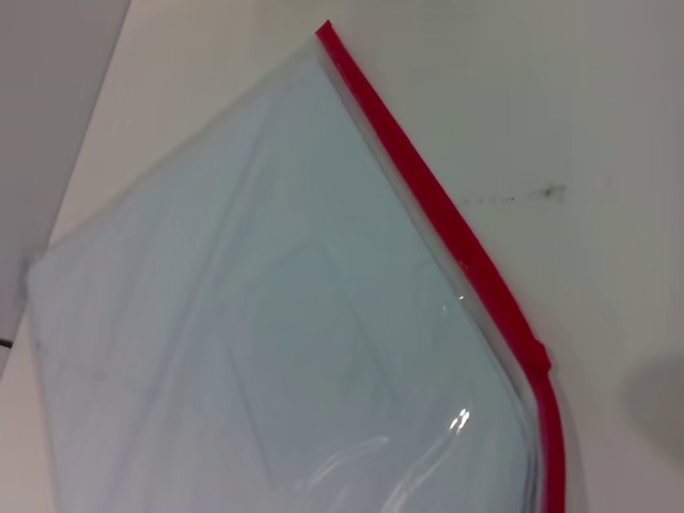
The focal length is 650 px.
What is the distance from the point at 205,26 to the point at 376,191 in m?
0.19

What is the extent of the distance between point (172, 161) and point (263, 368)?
147 mm

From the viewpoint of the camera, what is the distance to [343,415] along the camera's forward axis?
249mm

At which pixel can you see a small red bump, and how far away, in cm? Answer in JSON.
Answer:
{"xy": [534, 354], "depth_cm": 22.4}

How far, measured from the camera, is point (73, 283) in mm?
366

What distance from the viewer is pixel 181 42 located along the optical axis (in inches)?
15.96

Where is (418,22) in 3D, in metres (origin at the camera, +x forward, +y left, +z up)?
(0.315, -0.040, 0.114)

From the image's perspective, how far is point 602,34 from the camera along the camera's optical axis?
261 mm

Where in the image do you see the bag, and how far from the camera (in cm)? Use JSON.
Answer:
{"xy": [268, 322], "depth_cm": 28.5}

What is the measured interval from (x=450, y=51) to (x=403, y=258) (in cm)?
10.4

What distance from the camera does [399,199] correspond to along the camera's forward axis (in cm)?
27.5

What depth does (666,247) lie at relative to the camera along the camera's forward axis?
0.717 feet

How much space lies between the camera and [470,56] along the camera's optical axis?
11.50 inches

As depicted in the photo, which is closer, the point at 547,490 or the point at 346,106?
the point at 547,490

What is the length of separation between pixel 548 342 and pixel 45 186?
30.2 centimetres

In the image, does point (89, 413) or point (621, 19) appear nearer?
point (621, 19)

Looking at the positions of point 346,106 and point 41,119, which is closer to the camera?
point 346,106

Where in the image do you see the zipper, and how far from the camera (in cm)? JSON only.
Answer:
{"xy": [449, 224], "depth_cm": 25.9}

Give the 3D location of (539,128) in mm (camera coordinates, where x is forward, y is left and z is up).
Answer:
(261, -81, 52)

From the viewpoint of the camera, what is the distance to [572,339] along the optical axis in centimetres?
22.2
